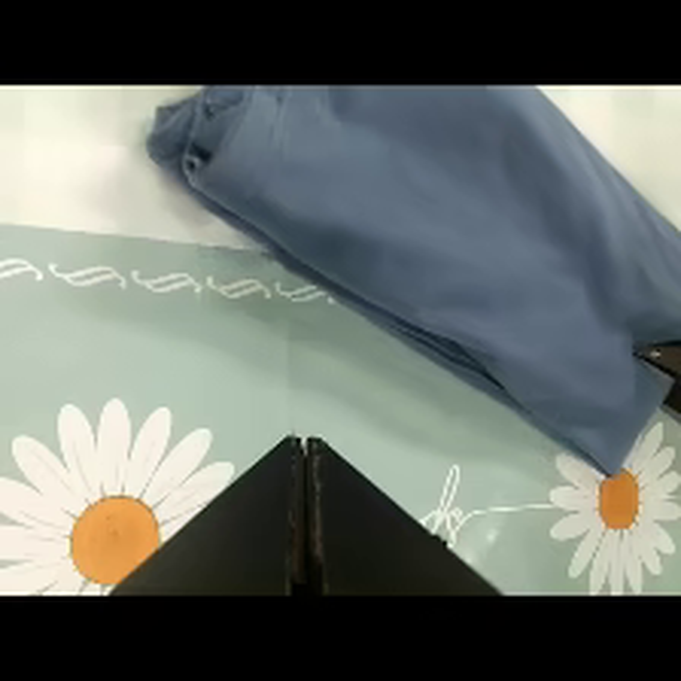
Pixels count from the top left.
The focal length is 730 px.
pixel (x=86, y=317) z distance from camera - 12 inches
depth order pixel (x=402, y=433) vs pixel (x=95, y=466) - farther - pixel (x=402, y=433)
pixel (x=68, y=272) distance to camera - 12 inches
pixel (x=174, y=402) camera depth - 13 inches
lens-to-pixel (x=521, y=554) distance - 16 inches
